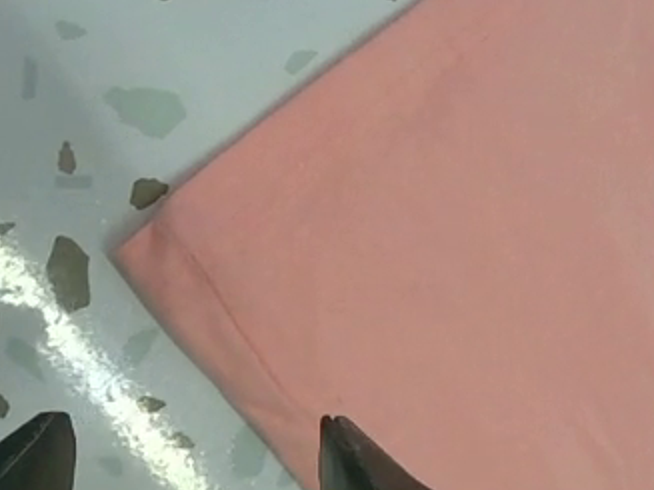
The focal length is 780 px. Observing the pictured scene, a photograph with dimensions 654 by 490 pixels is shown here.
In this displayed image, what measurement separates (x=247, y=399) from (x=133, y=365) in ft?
0.14

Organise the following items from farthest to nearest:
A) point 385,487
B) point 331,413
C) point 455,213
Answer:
point 455,213
point 331,413
point 385,487

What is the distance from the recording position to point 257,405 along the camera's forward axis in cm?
24.9

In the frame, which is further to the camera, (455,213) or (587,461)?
(587,461)

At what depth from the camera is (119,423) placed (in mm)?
220

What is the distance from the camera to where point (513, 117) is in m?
0.32

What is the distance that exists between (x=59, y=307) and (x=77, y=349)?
0.01m

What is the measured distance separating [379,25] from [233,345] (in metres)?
0.12

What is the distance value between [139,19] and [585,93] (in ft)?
0.65

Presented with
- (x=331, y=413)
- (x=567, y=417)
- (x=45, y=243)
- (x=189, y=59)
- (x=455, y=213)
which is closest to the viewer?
(x=45, y=243)

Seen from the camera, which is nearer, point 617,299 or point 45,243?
point 45,243

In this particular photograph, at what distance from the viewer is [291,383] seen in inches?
10.09

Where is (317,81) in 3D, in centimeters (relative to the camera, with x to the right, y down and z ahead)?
(-0.4, -5.3, 25.8)

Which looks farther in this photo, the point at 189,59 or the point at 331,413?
the point at 331,413

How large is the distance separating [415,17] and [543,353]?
0.482 ft

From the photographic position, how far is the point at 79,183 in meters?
0.21

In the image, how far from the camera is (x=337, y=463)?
12.3 cm

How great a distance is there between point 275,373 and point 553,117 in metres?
0.16

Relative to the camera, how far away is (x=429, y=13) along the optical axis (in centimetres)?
28.5

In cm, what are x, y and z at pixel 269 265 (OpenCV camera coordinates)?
(-1.9, 0.7, 24.8)

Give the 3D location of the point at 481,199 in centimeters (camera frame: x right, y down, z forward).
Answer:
(5.7, -1.7, 30.7)

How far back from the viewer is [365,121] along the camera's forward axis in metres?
0.27

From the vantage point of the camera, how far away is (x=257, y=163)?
24.5 cm
